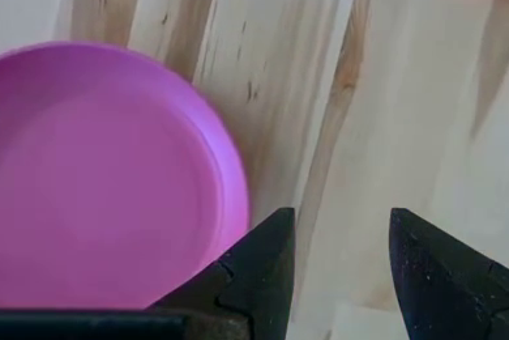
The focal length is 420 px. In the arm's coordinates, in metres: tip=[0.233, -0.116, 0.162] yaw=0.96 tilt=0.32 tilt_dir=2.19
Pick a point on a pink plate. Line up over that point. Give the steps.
Pink plate: at (76, 195)
Going straight down, the gripper lands at: (296, 171)
Gap right in the picture ≈ -0.140 m
Gap up in the picture ≈ -0.014 m
Picture right, in the arm's axes = (cos(yaw), sin(yaw)) = (cos(0.96), sin(0.96)) = (0.574, 0.819)
Picture up, in the arm's axes = (-sin(yaw), cos(yaw)) = (-0.819, 0.574)
Move = gap right × picture right + gap up × picture up = -0.140 × (0.574, 0.819) + (-0.014) × (-0.819, 0.574) = (-0.069, -0.123) m
New position = tip + move = (0.233, -0.116) + (-0.069, -0.123) = (0.164, -0.239) m
Distance to move = √((-0.069)² + (-0.123)²) = 0.141 m
Already lined up (within 0.02 m)? 0.141 ≥ 0.02, so no
